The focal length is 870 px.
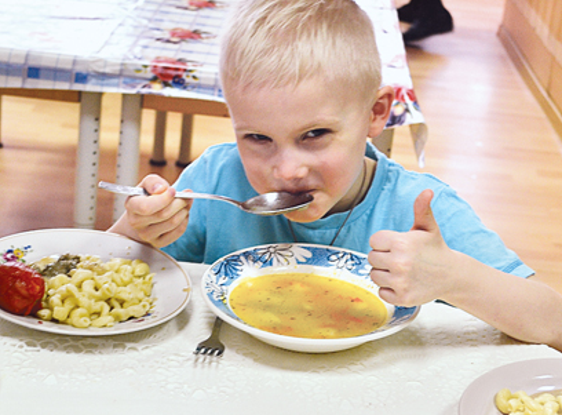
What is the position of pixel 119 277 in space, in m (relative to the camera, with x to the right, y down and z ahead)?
(-0.18, 0.08, 0.95)

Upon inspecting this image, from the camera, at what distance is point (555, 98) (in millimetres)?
4037

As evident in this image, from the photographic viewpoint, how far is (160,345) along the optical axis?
0.87 m

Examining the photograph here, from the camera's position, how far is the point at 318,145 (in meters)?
1.02

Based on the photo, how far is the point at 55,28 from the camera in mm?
1702

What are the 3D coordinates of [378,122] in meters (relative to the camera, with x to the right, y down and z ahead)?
(0.13, -0.11, 1.13)

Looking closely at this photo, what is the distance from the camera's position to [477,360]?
2.98 feet

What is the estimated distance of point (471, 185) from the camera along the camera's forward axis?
10.7 feet

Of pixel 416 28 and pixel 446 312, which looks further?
pixel 416 28

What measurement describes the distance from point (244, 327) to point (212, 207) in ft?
1.34

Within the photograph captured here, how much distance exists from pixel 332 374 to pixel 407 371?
0.25ft

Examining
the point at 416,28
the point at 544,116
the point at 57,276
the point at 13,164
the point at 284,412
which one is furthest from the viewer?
the point at 416,28

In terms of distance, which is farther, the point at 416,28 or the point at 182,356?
the point at 416,28

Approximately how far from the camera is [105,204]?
9.19 feet

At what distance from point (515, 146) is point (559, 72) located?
557 millimetres

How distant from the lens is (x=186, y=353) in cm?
86

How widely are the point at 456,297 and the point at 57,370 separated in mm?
413

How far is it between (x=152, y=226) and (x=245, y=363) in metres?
0.26

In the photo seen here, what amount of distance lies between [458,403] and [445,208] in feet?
1.29

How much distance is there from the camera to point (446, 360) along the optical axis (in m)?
0.90

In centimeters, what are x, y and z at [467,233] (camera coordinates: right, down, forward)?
(24, 3, 115)

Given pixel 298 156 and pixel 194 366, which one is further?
pixel 298 156

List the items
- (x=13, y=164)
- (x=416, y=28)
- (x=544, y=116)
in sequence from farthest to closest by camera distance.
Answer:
(x=416, y=28) > (x=544, y=116) > (x=13, y=164)
